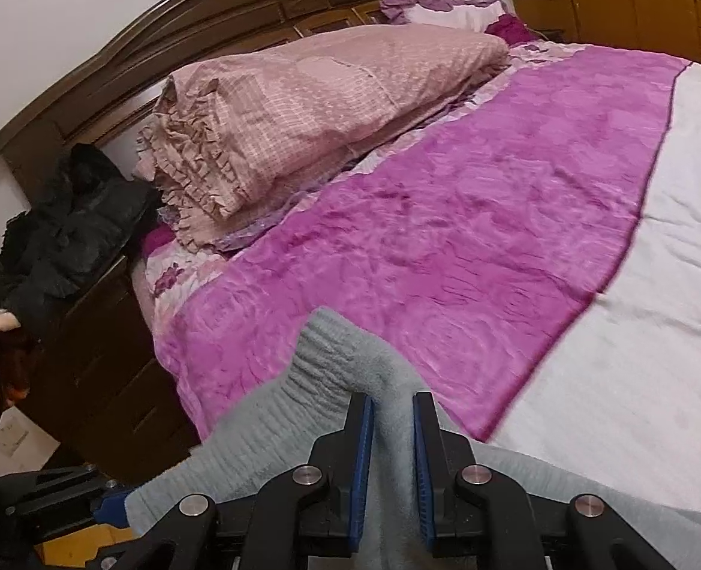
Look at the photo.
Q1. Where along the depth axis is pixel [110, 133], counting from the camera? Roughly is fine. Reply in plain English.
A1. 767 mm.

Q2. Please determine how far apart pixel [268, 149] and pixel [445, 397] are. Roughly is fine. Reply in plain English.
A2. Around 426 mm.

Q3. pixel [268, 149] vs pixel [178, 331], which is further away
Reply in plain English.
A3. Pixel [268, 149] is further.

